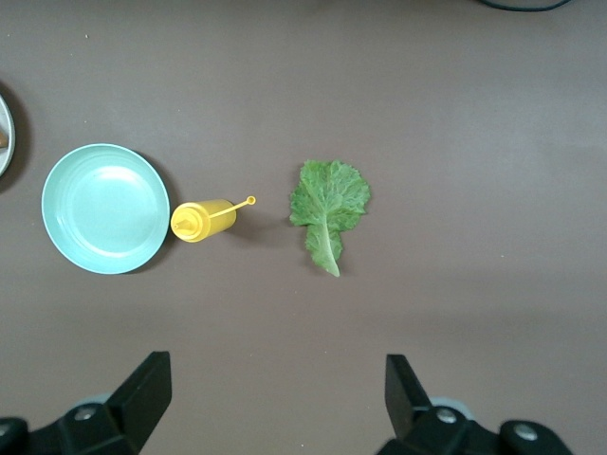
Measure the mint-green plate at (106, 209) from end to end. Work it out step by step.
Actual size ≈ 19.7 cm
Edge pixels: (105, 144), (105, 273)
Size in the image = 273 − 144 = 129 px
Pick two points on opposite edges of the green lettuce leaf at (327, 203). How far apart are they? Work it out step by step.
Actual size ≈ 14.0 cm
Edge pixels: (308, 250), (344, 163)
Size in the image = √((344 − 308)² + (250 − 163)²) = 94 px
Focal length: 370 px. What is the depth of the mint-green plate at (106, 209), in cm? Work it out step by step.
Depth = focal length × actual size / size in the image = 370 × 19.7 / 129 = 56.5 cm
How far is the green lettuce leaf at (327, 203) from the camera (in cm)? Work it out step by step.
Depth = focal length × actual size / size in the image = 370 × 14.0 / 94 = 55.1 cm
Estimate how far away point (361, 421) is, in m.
0.603
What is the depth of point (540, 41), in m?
0.528
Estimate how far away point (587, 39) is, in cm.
52.5
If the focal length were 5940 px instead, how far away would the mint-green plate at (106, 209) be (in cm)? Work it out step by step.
Depth = focal length × actual size / size in the image = 5940 × 19.7 / 129 = 907.1 cm
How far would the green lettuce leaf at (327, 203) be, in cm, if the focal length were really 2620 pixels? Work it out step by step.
Depth = focal length × actual size / size in the image = 2620 × 14.0 / 94 = 390.2 cm
